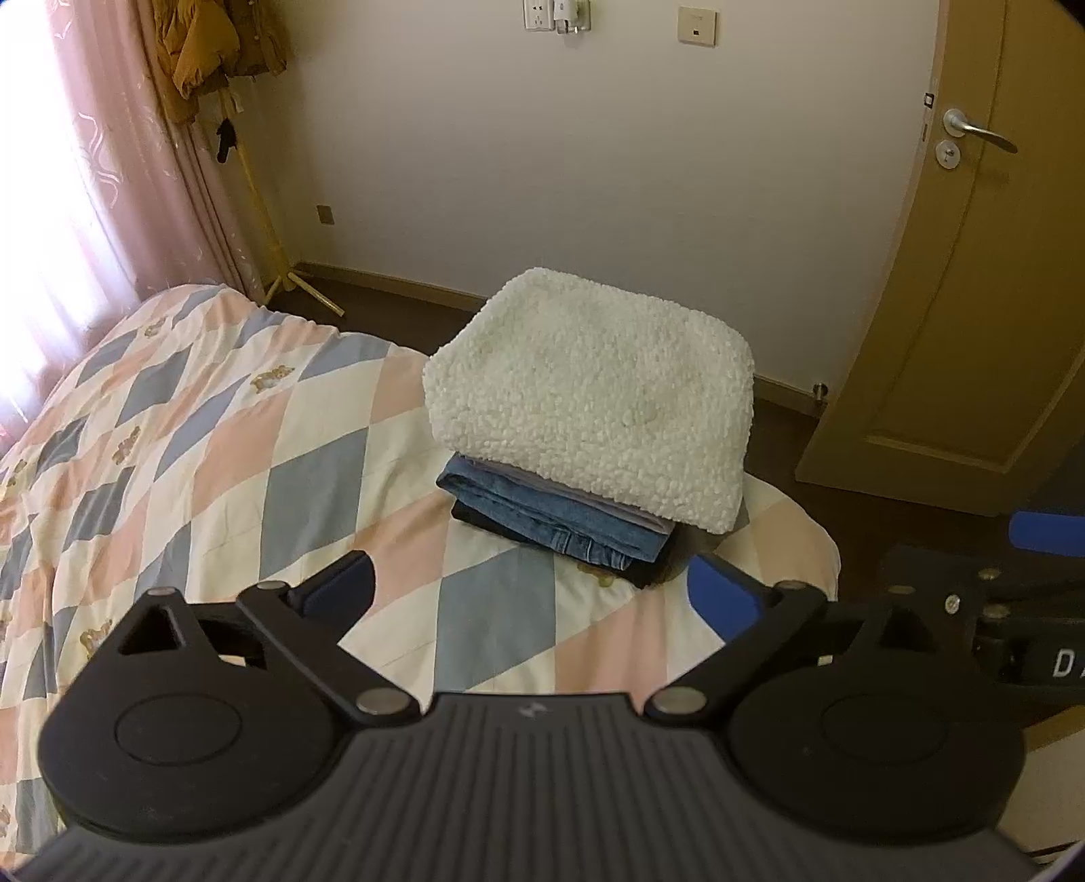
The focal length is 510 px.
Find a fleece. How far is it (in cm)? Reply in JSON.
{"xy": [612, 393], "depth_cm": 40.2}
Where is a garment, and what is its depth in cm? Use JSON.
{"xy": [578, 531], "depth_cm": 48.1}
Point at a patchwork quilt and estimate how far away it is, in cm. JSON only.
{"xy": [228, 445], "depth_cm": 58.4}
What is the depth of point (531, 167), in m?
1.291
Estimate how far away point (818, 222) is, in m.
1.035
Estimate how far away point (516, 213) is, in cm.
143.3
